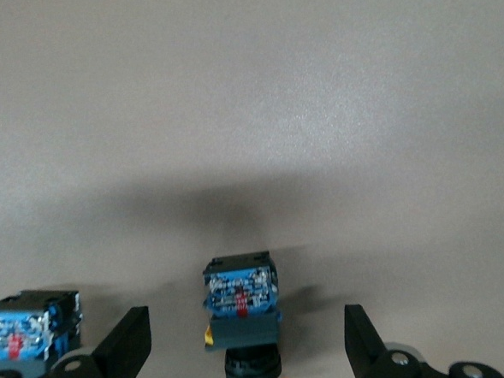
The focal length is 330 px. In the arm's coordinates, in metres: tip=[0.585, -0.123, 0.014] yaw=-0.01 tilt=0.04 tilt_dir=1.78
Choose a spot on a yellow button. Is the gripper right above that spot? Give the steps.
Yellow button: pixel (209, 336)
Where the gripper would land: (247, 311)
Offset right in the image: about -0.020 m
Offset up in the image: about -0.014 m
Image right, in the arm's axes = (cos(yaw), sin(yaw)) = (cos(-0.01), sin(-0.01)) = (1.000, -0.010)
Image up, in the arm's axes = (-sin(yaw), cos(yaw)) = (0.010, 1.000)
Move = offset right * image right + offset up * image up = -0.020 * (1.000, -0.010) + (-0.014) * (0.010, 1.000) = (-0.020, -0.014) m
Target = tip + move = (0.585, -0.123) + (-0.020, -0.014) = (0.565, -0.137) m
Distance to move = sqrt((-0.020)^2 + (-0.014)^2) = 0.024 m
Lined up (within 0.02 m)? 0.024 >= 0.02, so no
